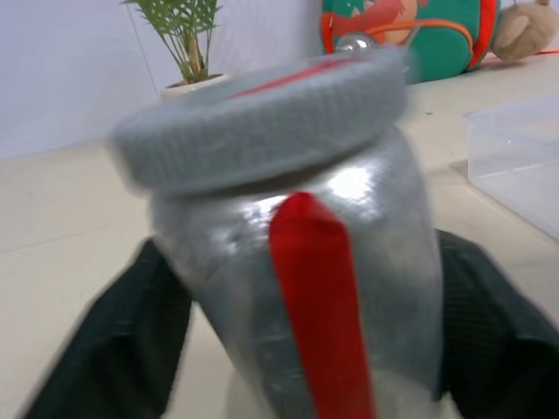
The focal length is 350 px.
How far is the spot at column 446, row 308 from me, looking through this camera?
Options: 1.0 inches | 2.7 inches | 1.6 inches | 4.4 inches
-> 2.7 inches
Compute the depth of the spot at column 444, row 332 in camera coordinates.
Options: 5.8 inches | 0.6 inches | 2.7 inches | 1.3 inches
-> 2.7 inches
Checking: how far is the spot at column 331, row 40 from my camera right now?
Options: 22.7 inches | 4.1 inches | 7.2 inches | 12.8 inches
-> 22.7 inches
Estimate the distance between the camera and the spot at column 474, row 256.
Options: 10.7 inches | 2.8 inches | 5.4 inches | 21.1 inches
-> 2.8 inches
